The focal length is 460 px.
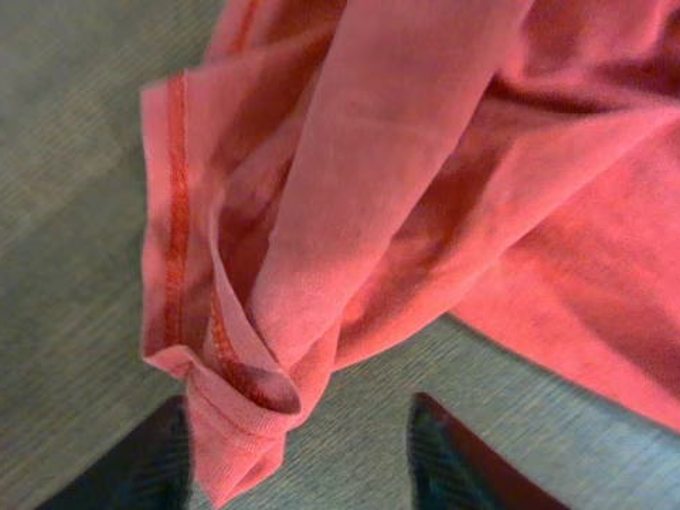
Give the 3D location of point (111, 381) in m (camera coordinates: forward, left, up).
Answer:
(0.159, 0.082, -0.046)

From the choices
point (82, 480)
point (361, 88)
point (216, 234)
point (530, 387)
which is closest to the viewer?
point (82, 480)

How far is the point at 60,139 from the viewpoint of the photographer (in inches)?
6.30

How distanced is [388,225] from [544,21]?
0.295ft

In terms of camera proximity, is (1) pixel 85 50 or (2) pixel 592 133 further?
(1) pixel 85 50

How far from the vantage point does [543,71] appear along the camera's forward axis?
0.152m

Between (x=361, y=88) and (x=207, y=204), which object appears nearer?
(x=361, y=88)

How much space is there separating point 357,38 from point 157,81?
0.268 feet

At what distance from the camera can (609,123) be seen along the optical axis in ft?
0.468

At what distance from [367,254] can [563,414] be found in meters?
0.100

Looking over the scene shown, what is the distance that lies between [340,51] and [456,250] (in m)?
0.067

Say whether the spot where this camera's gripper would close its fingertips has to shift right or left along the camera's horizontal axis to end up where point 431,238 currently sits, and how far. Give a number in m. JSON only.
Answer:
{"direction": "right", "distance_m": 0.037}

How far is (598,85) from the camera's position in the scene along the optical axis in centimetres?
15.2

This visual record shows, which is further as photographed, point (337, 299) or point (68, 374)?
point (68, 374)

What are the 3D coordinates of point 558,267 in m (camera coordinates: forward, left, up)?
(0.162, -0.074, -0.004)

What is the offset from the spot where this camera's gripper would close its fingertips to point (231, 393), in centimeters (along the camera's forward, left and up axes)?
(3.7, 2.3, -0.6)

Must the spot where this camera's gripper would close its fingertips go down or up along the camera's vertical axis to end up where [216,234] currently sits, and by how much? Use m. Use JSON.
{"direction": "up", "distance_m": 0.041}

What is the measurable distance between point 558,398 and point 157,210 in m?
0.155

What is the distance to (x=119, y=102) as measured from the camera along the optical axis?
16.2cm

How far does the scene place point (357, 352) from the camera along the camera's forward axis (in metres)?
0.151

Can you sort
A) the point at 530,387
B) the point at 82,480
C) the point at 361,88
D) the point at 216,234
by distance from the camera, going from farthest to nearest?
the point at 530,387, the point at 216,234, the point at 361,88, the point at 82,480

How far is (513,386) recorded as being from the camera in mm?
167

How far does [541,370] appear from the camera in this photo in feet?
0.552

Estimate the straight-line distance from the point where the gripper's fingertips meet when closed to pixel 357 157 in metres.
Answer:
0.068

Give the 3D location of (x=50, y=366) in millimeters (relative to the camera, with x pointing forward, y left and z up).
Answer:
(157, 105, -40)

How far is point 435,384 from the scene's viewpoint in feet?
0.544
